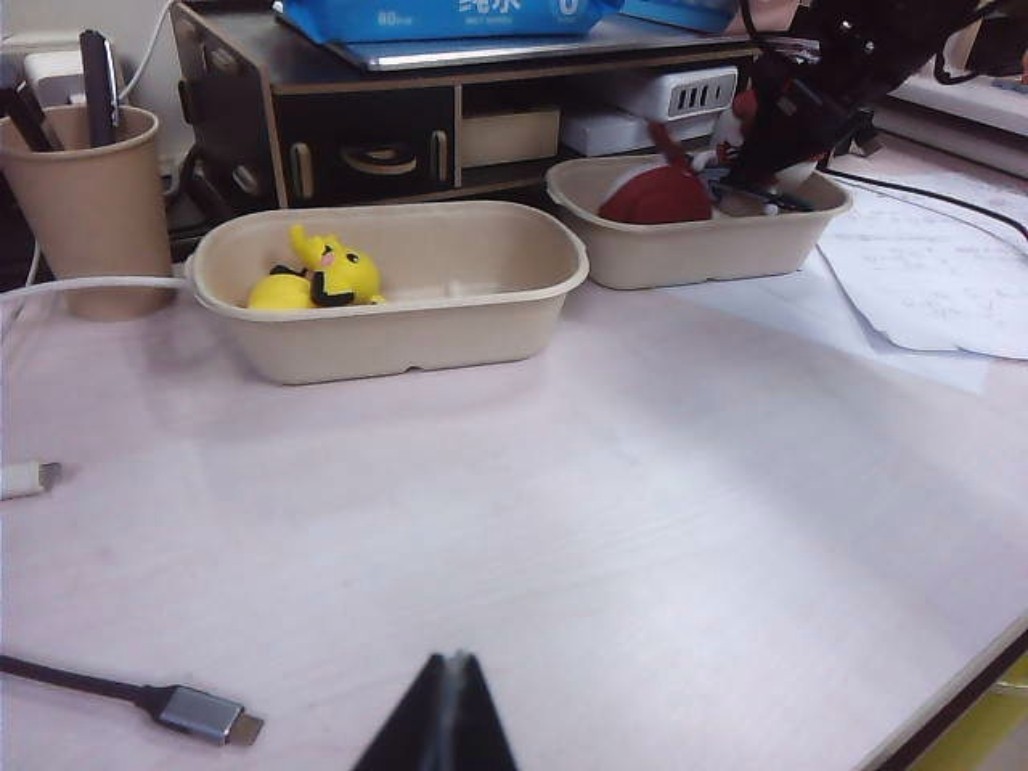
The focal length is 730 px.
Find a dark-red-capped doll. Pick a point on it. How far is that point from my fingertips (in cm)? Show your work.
Where the fingertips would meet: at (456, 679), depth ≈ 9.5 cm
Dark-red-capped doll: at (652, 196), depth ≈ 40.9 cm
Forward = object depth - fingertip depth = 40.9 - 9.5 = 31.4 cm
Right of the fingertips ≈ 7.9 cm
Down from the fingertips ≈ -14.5 cm
Total distance = sqrt(forward^2 + right^2 + down^2) = sqrt(31.4^2 + 7.9^2 + (-14.5)^2) = 35.5 cm
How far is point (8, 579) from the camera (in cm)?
24.7
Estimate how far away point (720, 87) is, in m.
0.524
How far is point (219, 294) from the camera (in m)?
0.335
